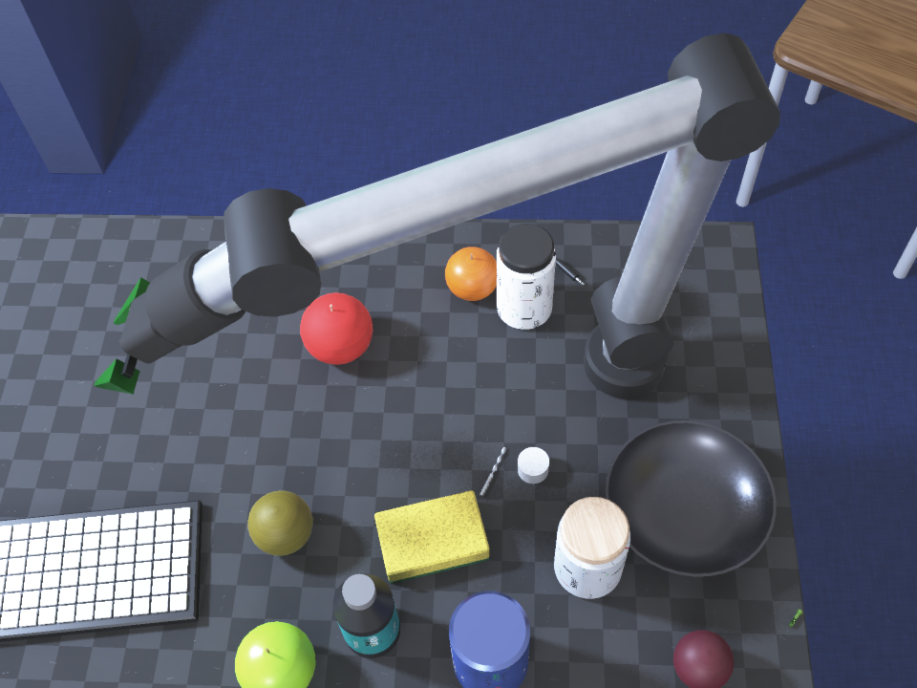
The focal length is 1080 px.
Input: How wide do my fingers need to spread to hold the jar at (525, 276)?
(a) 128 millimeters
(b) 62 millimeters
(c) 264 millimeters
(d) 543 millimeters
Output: (b) 62 millimeters
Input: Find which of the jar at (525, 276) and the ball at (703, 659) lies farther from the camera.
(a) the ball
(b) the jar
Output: (b) the jar
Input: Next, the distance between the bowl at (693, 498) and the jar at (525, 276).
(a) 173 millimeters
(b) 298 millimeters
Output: (b) 298 millimeters
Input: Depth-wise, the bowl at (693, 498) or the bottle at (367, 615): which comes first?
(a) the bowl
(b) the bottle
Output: (b) the bottle
